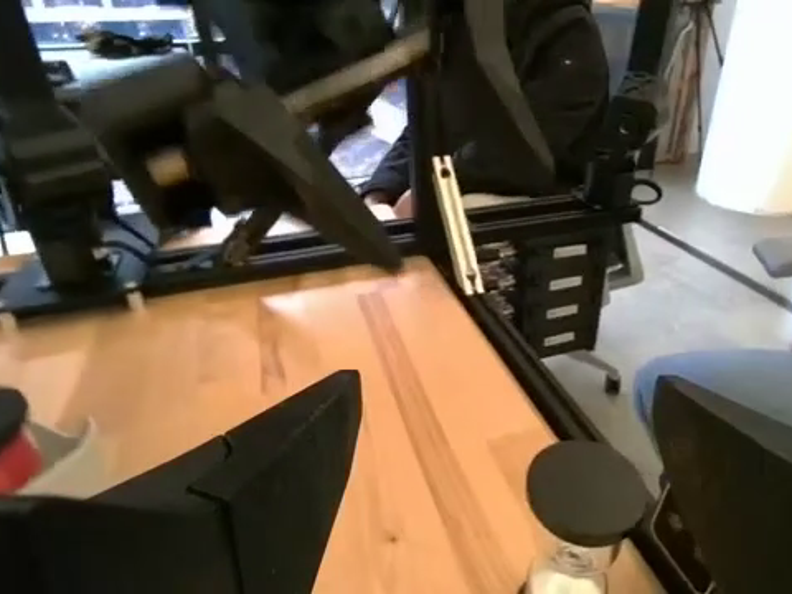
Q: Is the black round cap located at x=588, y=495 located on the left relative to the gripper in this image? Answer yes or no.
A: No.
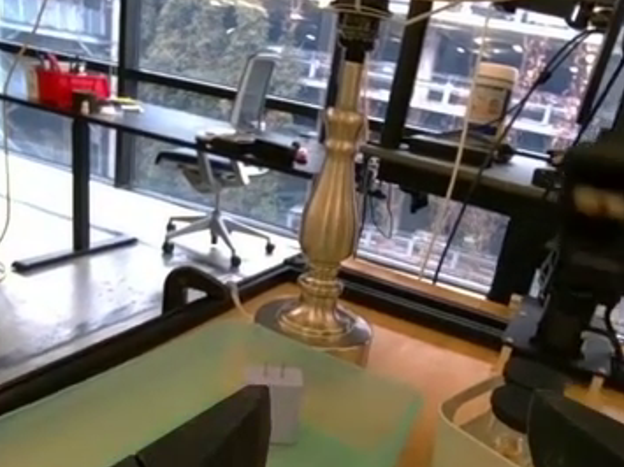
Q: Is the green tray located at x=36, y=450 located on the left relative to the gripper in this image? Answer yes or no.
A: Yes.
